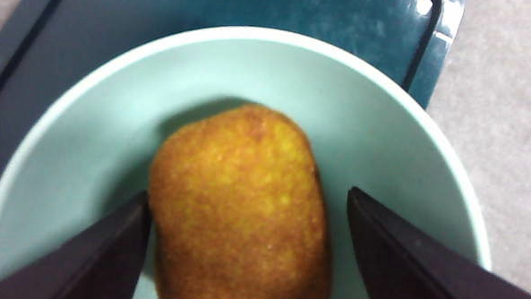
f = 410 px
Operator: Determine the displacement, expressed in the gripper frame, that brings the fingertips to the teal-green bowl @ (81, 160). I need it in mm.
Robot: 50 mm left, 14 mm up and 0 mm back, gripper frame.
